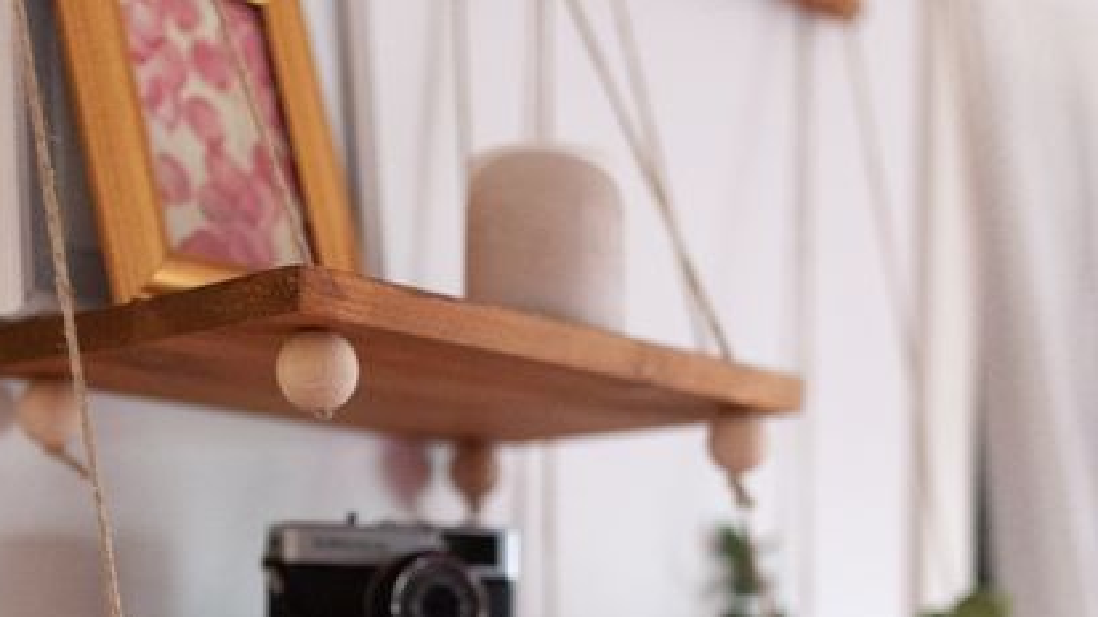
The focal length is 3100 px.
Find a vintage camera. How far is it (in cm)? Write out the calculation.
Location: (389, 594)
Edges: (267, 589), (511, 602)
Span in the image = √((511 − 267)² + (602 − 589)²) = 244 px
Actual span ≈ 11.0 cm
Depth = focal length × actual span ÷ span in the image = 3100 × 11.0 ÷ 244 = 139.8 cm
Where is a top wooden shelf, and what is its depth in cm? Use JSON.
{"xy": [400, 360], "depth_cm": 134.5}
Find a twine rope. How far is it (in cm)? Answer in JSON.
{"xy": [46, 179], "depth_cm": 124.7}
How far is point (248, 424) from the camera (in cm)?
148.3
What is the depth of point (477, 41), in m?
1.614
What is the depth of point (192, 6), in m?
1.416
